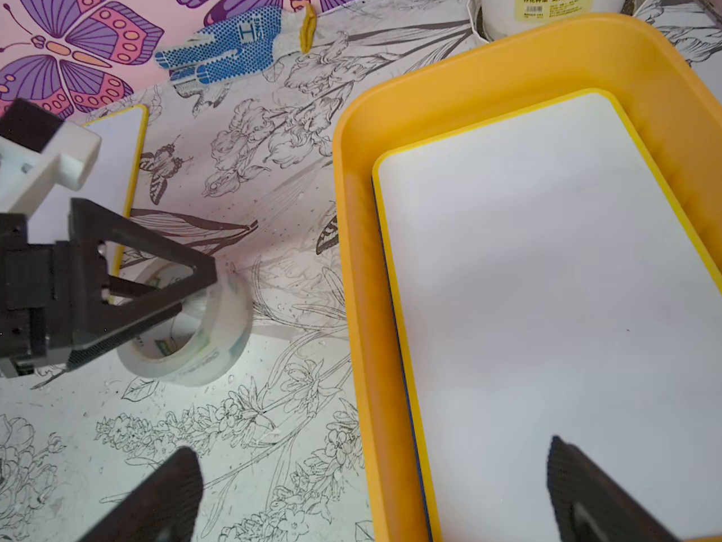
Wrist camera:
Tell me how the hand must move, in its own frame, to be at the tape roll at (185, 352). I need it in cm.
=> left 14.4 cm, down 10.4 cm, forward 16.3 cm
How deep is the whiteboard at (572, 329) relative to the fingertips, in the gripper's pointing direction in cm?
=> about 15.9 cm
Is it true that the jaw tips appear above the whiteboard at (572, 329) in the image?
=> no
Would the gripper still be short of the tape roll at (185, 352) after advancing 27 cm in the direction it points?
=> no
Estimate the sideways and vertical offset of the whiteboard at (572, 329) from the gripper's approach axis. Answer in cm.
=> right 14.0 cm, down 7.8 cm
